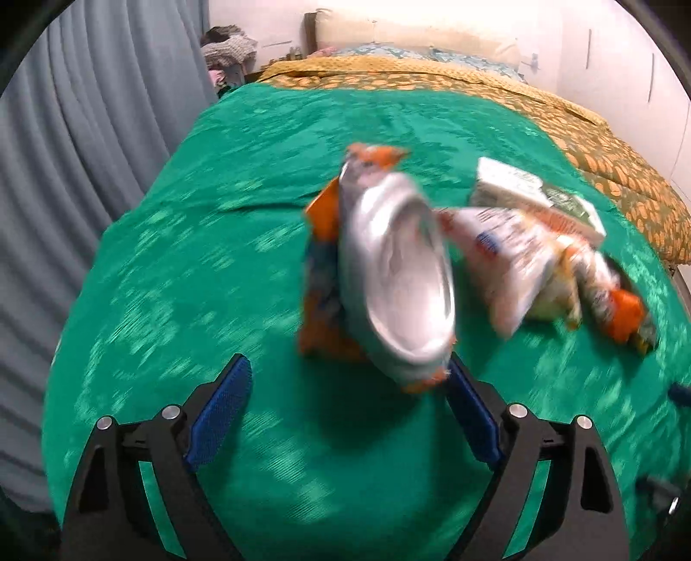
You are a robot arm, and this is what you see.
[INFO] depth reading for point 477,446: 7 cm.
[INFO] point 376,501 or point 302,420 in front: Point 376,501.
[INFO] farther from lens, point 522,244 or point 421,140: Point 421,140.
